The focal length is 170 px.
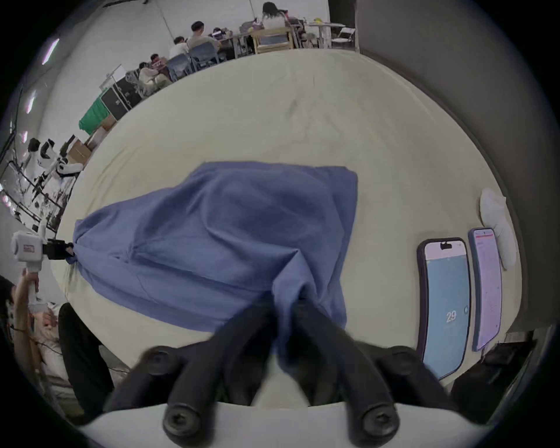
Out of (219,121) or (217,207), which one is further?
(219,121)

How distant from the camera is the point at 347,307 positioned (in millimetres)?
129

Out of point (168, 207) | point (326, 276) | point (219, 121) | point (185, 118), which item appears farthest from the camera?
point (185, 118)

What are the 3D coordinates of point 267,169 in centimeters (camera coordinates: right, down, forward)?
(-1.6, -7.1, 20.7)

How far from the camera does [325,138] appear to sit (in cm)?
21.6

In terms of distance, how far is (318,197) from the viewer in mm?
203

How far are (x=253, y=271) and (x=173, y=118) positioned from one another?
1.628ft

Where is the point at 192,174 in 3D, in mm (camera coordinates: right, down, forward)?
(-133, -76, 223)

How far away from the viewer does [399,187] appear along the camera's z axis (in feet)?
0.553

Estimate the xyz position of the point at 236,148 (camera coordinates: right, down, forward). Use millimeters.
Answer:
(-66, -115, 231)

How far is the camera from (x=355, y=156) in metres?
0.195

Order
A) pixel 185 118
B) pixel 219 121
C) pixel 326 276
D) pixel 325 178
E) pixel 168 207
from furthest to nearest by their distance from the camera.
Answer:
pixel 185 118 → pixel 219 121 → pixel 168 207 → pixel 325 178 → pixel 326 276

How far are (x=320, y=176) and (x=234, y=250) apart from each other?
13.8cm

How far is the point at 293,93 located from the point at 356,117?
161 mm

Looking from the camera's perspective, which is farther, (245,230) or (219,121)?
(219,121)

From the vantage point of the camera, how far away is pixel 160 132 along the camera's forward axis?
1.091 feet

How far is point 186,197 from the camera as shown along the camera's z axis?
0.231 meters

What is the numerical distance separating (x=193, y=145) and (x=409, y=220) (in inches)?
13.95

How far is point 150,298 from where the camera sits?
0.178m

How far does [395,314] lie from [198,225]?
0.853ft

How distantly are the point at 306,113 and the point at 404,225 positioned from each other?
0.240m

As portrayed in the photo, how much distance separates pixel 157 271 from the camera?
19.4cm
